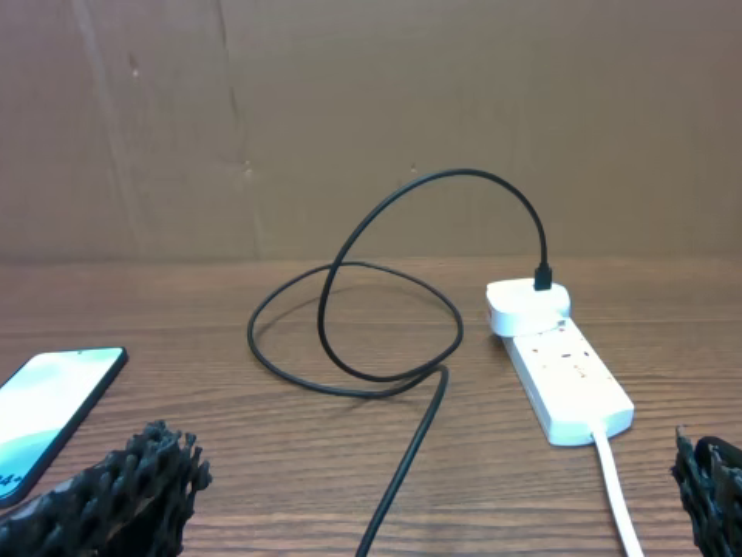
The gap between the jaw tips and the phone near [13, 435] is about 38.6 cm.
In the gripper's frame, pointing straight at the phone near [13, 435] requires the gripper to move down.
